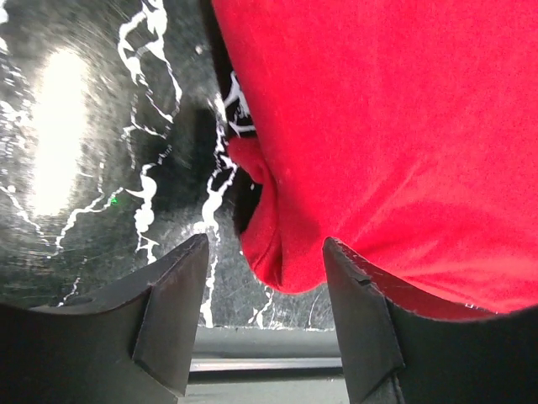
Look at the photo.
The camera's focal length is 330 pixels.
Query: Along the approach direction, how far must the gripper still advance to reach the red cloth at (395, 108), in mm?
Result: About 81 mm along the axis.
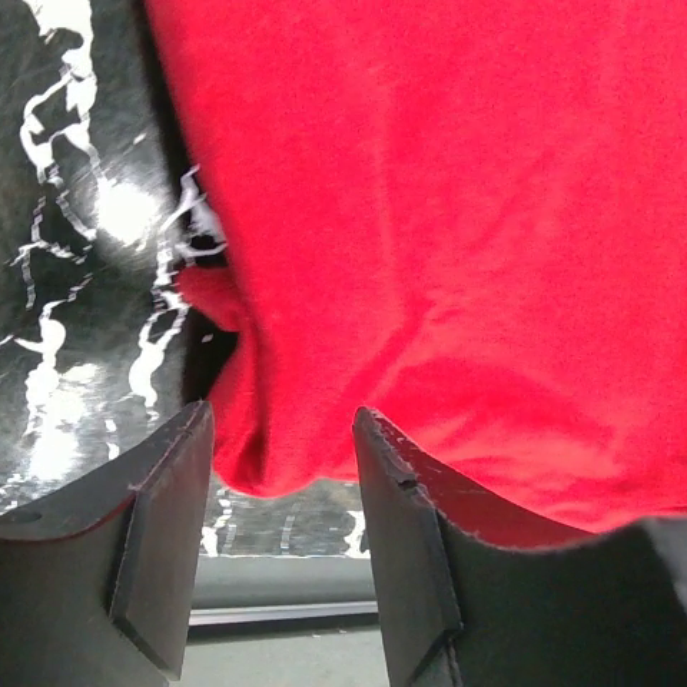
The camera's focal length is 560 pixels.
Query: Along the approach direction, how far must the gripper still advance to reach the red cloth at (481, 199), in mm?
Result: About 122 mm along the axis.
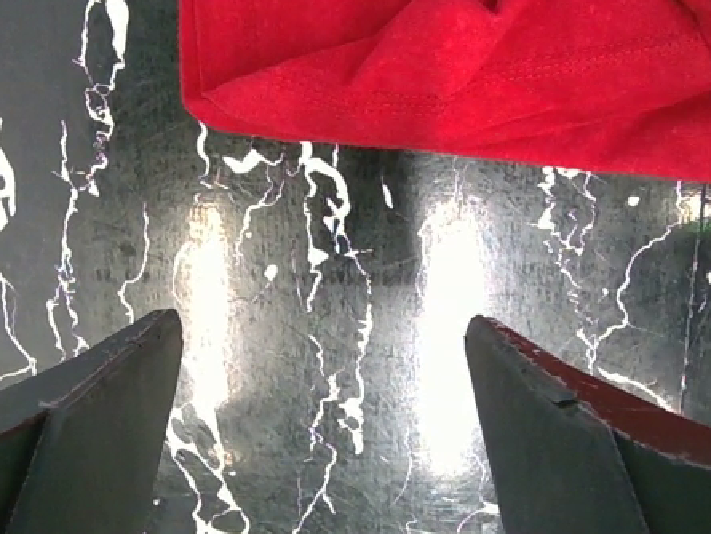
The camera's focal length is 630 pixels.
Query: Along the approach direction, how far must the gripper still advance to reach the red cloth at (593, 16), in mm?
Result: About 125 mm along the axis.
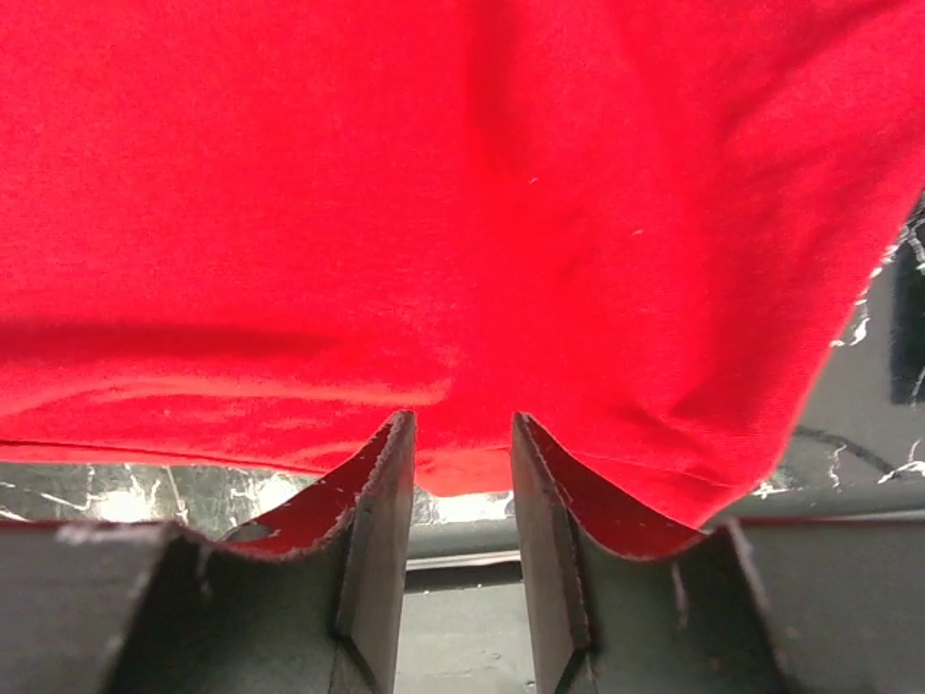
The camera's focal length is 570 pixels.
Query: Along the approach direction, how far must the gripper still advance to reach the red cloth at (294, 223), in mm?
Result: About 75 mm along the axis.
